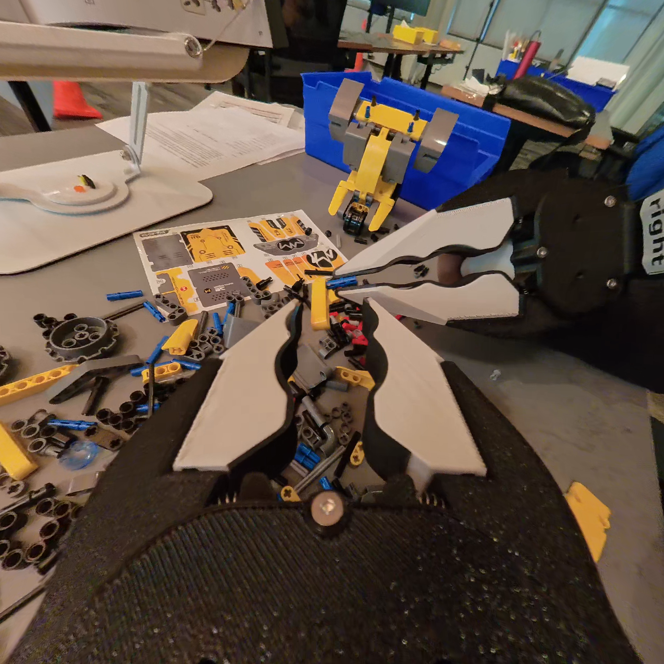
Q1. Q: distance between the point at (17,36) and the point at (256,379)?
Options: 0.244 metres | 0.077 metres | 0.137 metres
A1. 0.244 metres

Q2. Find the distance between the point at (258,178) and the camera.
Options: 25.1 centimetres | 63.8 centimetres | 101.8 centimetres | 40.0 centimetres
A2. 40.0 centimetres

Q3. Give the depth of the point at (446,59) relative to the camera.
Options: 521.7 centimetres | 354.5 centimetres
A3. 354.5 centimetres

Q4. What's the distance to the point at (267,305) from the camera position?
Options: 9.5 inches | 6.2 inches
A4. 9.5 inches

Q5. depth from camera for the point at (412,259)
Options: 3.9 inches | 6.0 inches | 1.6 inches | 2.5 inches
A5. 6.0 inches

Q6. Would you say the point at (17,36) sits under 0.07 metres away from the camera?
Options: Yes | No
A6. No

